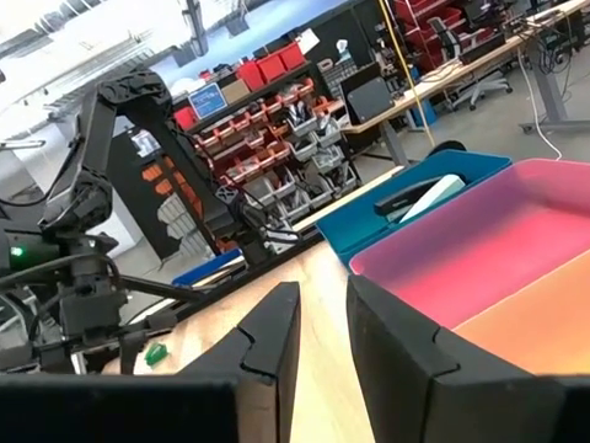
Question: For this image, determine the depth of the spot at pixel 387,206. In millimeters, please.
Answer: 609 millimeters

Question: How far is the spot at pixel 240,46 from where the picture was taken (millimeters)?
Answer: 4578 millimeters

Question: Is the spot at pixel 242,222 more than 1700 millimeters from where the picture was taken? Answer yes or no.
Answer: no

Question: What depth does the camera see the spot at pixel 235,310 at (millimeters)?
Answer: 673 millimeters

